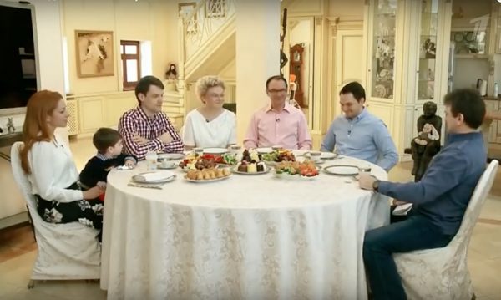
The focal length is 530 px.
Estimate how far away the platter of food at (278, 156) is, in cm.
320.3
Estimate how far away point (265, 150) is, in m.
3.558
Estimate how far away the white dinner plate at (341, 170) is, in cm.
295.5
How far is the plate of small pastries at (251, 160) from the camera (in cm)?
293.9
